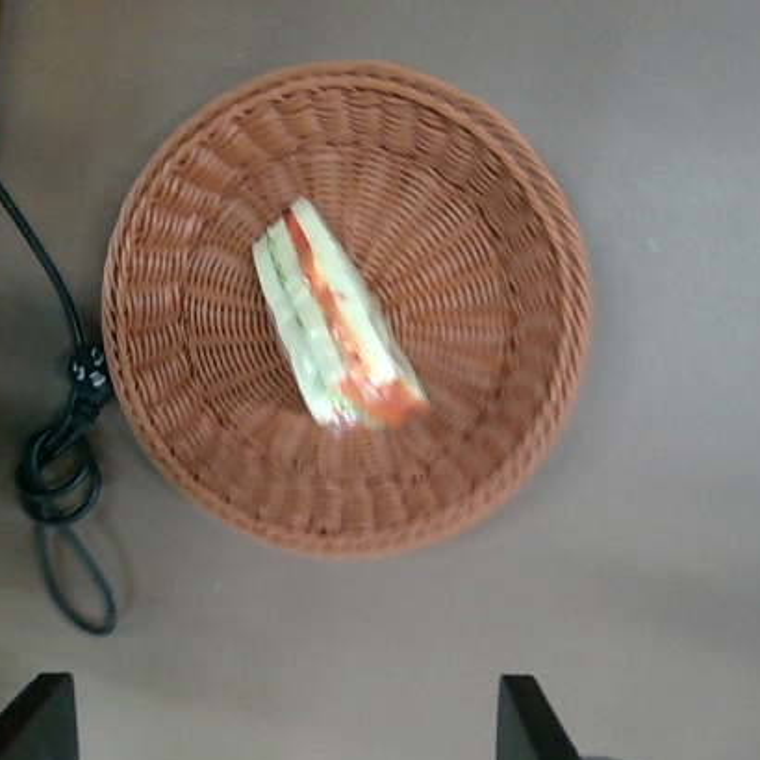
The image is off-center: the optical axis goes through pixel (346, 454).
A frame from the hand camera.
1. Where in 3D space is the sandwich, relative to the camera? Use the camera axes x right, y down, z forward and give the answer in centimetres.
(-0.4, -7.1, 38.2)
